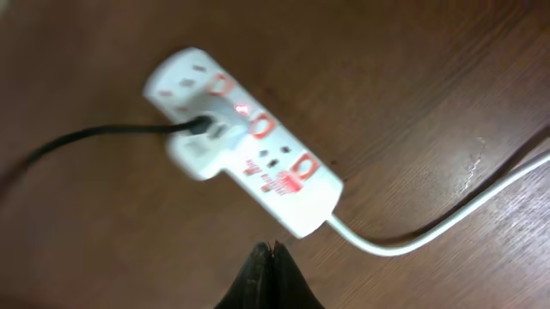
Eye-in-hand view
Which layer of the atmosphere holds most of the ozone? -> The stratosphere
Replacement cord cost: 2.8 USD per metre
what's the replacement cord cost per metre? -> The replacement cord costs 2.8 USD per metre.
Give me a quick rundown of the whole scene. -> A white power strip with reddish markings lies on a brown surface, with something white plugged into it. A black cord runs off to the left and a white cable curves away to the right. A dark pointed shape, probably the gripper, pokes in at the bottom edge.
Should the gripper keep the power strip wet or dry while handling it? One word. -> Dry
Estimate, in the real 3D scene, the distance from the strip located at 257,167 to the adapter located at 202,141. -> 5.8 centimetres
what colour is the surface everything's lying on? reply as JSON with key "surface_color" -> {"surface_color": "brown"}
